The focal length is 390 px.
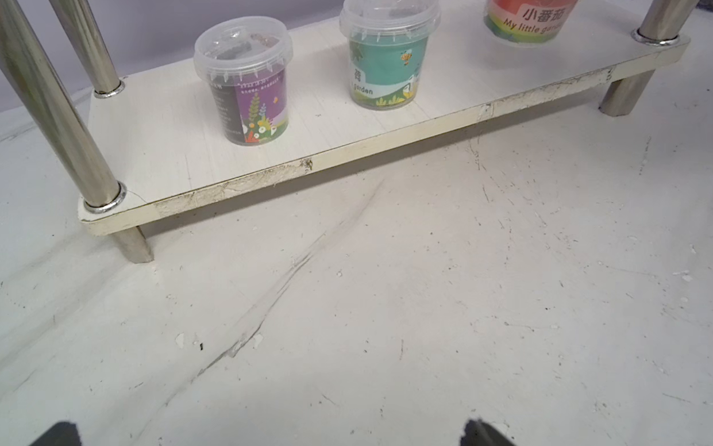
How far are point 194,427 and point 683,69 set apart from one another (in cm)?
55.4

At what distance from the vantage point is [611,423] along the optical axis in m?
0.240

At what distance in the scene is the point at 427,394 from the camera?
0.796 ft

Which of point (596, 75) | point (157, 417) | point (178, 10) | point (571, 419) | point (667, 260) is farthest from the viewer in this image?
point (178, 10)

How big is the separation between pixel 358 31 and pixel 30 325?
1.041 ft

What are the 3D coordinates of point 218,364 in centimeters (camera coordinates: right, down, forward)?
(-9.3, 8.8, 24.5)

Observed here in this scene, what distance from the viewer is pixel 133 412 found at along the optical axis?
220 millimetres

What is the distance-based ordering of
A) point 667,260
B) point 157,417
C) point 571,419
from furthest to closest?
1. point 667,260
2. point 571,419
3. point 157,417

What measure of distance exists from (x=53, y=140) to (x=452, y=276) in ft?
0.907

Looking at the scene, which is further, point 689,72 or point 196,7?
point 196,7

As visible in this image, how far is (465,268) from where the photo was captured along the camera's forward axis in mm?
303

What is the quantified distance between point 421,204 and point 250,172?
0.148 m

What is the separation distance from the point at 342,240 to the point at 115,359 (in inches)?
7.35

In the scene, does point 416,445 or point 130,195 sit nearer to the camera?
point 416,445

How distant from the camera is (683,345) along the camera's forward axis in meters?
0.273

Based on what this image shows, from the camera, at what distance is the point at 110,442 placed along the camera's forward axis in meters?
0.209

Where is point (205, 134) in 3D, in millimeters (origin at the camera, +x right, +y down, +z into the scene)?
(-122, -67, 296)

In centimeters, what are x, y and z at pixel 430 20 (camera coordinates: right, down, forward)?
(4.6, -12.6, 27.5)

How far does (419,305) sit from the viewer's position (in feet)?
0.922

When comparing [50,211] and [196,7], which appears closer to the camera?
[50,211]

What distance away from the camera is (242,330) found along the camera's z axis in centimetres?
26.0

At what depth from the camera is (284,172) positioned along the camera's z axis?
28.0 cm

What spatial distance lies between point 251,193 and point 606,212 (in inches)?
11.13
